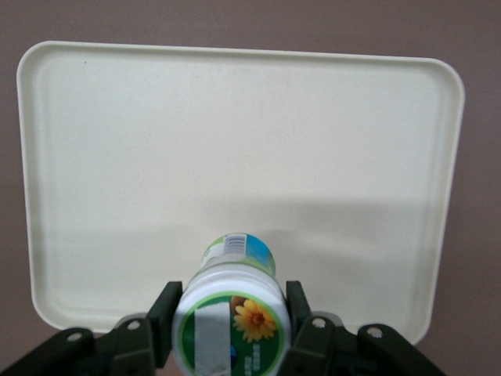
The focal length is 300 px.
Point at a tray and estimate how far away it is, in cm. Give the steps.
Location: (160, 150)
Edges: (25, 184), (447, 202)
Span in the image = sqrt((447 - 25)^2 + (202 - 184)^2) = 422 px
Real span: about 38.7 cm
Depth = focal length * real span / span in the image = 300 * 38.7 / 422 = 27.5 cm
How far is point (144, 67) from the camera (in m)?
0.263
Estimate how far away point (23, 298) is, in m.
0.299
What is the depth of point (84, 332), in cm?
10.2
